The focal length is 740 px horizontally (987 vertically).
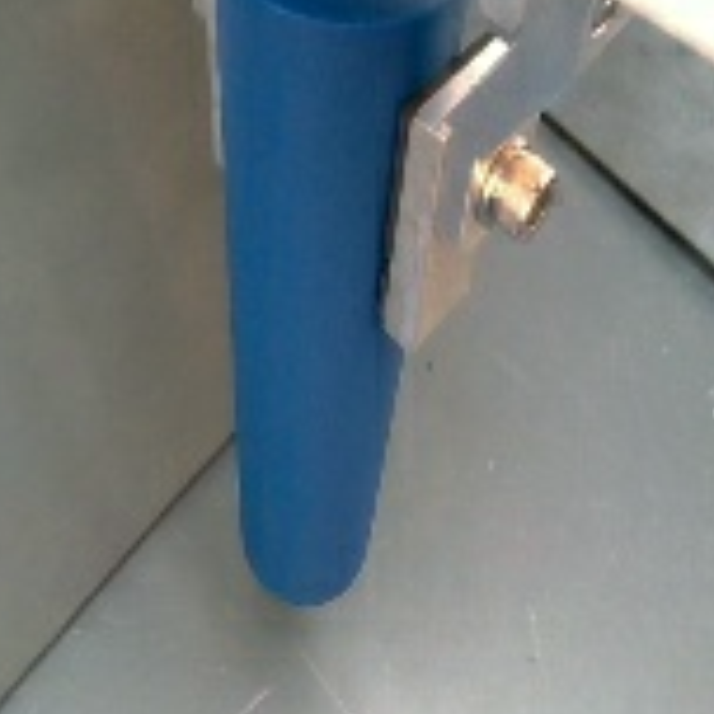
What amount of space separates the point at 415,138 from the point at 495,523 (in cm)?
23.2

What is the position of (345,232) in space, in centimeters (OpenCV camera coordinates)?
(-0.2, -1.7, 13.6)

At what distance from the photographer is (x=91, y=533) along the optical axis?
28.6 cm

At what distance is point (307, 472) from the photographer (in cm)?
18.4

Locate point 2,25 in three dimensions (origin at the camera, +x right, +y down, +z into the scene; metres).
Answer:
(-0.122, -0.086, 0.242)

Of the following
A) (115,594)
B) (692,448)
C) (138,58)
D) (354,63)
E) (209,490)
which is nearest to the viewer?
(354,63)

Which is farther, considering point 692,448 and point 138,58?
point 692,448

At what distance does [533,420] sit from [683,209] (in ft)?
0.40

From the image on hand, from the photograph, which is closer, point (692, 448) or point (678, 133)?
point (692, 448)

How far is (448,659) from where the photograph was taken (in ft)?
1.00

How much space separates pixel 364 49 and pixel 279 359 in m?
0.06

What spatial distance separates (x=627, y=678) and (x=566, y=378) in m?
0.11

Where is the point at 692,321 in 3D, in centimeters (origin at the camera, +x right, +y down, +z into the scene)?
(16.7, -1.3, 38.4)

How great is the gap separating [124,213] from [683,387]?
0.879ft

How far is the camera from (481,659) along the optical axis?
0.31 meters

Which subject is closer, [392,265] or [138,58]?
[392,265]

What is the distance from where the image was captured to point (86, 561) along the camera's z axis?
0.29m

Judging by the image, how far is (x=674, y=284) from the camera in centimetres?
39.2

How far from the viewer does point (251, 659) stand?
29.5cm

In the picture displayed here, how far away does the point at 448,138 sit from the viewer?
0.382ft

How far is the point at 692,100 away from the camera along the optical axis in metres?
0.39

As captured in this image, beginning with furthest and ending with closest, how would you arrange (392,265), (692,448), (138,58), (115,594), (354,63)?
(692,448), (115,594), (138,58), (392,265), (354,63)

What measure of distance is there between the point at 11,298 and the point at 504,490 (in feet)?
0.71
